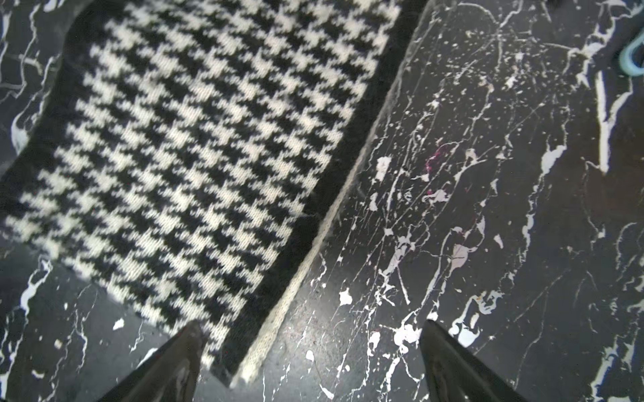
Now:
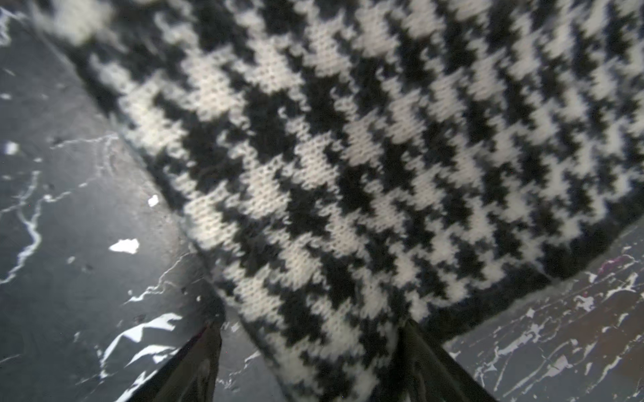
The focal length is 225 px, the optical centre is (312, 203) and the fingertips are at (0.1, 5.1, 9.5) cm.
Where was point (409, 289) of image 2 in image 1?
[239, 270]
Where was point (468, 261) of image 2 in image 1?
[264, 236]
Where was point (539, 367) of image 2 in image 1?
[439, 266]
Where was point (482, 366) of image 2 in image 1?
[378, 290]
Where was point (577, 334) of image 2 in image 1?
[454, 222]
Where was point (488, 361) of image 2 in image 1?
[381, 284]
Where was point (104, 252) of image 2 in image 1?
[111, 332]
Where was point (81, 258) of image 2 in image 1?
[104, 339]
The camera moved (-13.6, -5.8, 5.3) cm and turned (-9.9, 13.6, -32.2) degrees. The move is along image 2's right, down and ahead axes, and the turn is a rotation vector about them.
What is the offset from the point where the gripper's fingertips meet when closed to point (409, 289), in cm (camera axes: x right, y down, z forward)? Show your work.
In image 1: (239, 270)
Lens distortion: small
Corrected for the turn = (239, 270) rotated by (9.9, -13.6, 32.2) degrees = (161, 168)
Shift in x = 161 - 409 = -248 px
Pixels from centre = 161 - 312 = -151 px
Depth = (focal length · move right - pixels from centre · move ahead) / shift = (225 · (-13.6) - (-151) · 5.3) / (-248) = (-3060 - (-800.3)) / (-248) = -2259.7 / (-248) = 9.1 cm
Right of the camera ≈ 3.9 cm
Down from the camera ≈ 3.3 cm
Offset = (right, down, depth) - fingertips = (3.9, 3.3, 9.1) - (0.1, 5.1, 9.5) = (3.8, -1.8, -0.4) cm
Between the fingers? no
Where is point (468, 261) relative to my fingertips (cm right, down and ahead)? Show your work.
In image 1: (264, 236)
Lens distortion: small
Corrected for the turn = (264, 236) rotated by (9.9, -13.6, 32.2) degrees = (206, 151)
Shift in x = 206 - 468 = -262 px
Pixels from centre = 206 - 312 = -106 px
Depth = (focal length · move right - pixels from centre · move ahead) / shift = (225 · (-13.6) - (-106) · 5.3) / (-262) = (-3060 - (-561.8)) / (-262) = -2498.2 / (-262) = 9.5 cm
Right of the camera ≈ 6.6 cm
Down from the camera ≈ 2.3 cm
Offset = (right, down, depth) - fingertips = (6.6, 2.3, 9.5) - (0.1, 5.1, 9.5) = (6.5, -2.8, 0.0) cm
Between the fingers? no
